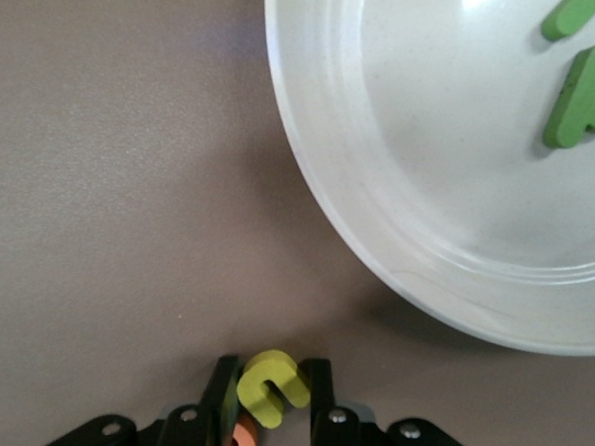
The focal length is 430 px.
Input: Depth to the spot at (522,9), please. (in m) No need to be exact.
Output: About 0.13m
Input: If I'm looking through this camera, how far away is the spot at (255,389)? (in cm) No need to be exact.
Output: About 15cm
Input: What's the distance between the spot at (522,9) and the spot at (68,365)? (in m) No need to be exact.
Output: About 0.20m
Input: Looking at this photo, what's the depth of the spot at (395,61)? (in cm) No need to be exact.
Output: About 13cm
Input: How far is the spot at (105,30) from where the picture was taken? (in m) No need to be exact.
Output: About 0.14m
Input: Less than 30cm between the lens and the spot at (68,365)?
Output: Yes
